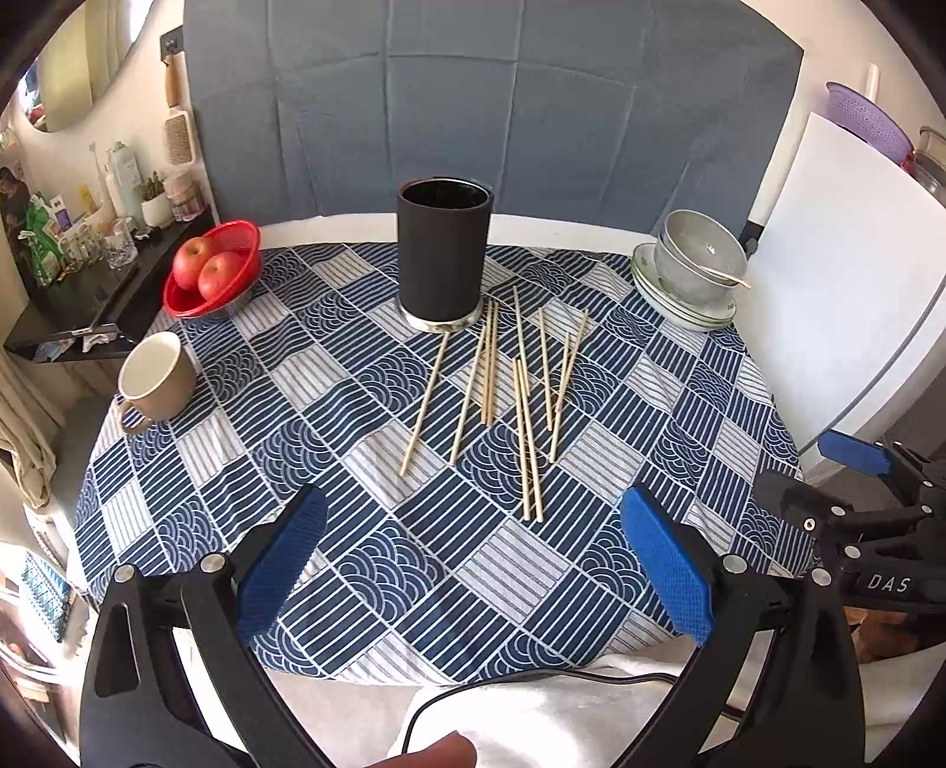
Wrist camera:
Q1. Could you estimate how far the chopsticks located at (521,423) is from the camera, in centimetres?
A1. 37.6

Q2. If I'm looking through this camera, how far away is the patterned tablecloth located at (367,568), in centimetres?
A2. 27.6

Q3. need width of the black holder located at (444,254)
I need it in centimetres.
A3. 9.8

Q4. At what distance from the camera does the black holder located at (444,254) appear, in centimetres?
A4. 37.2

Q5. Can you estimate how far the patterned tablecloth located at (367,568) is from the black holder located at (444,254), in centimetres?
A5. 31.7

